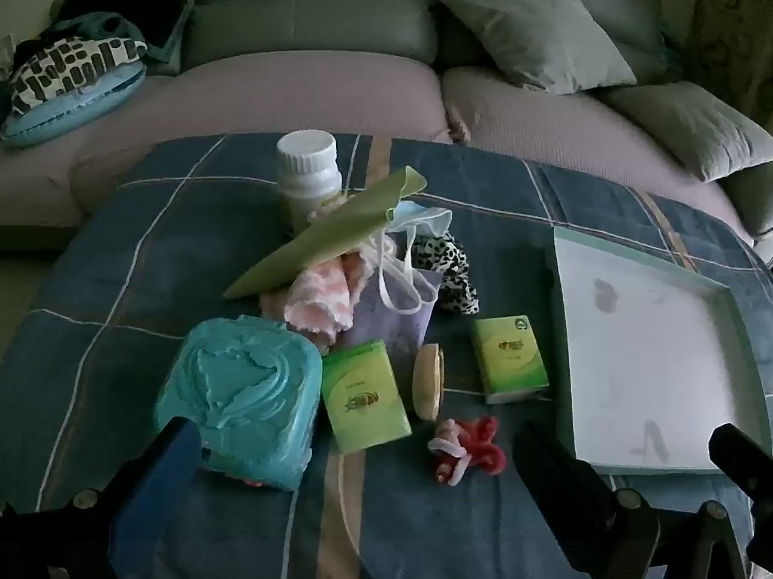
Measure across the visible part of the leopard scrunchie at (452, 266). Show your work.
Physical size ≈ 6.3 cm
Edge pixels: (433, 235), (455, 312)
Apparent size = √((455 − 433)² + (312 − 235)²) = 80 px
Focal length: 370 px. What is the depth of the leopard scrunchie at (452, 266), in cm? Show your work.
Distance from the camera = focal length × physical size ÷ apparent size = 370 × 6.3 ÷ 80 = 29.1 cm
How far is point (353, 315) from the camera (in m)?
0.251
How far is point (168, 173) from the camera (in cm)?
41.6
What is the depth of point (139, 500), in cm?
6.5
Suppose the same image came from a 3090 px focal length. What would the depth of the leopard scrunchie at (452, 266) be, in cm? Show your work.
Distance from the camera = focal length × physical size ÷ apparent size = 3090 × 6.3 ÷ 80 = 243.3 cm
